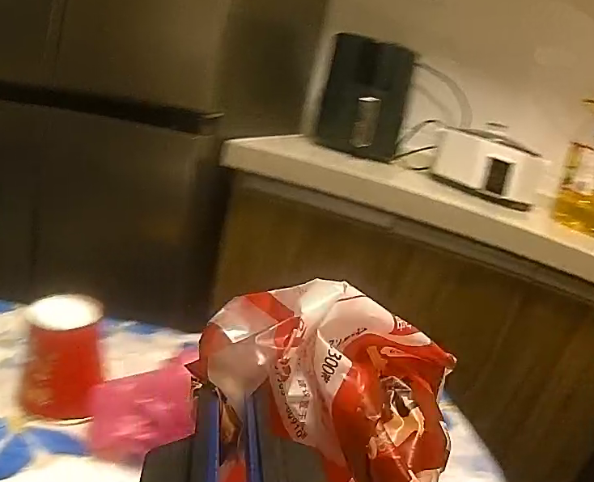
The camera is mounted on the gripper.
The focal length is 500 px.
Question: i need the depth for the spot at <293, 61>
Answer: 47.3 in

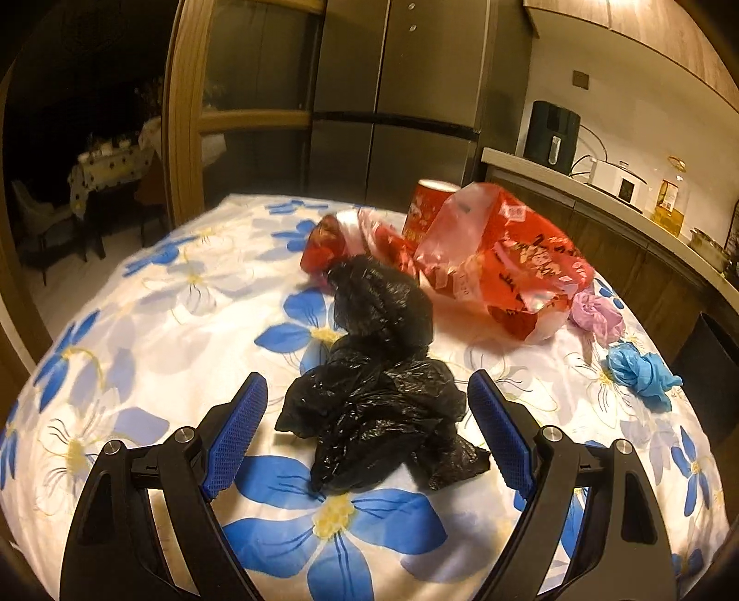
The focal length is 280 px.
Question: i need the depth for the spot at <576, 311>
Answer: 9.3 in

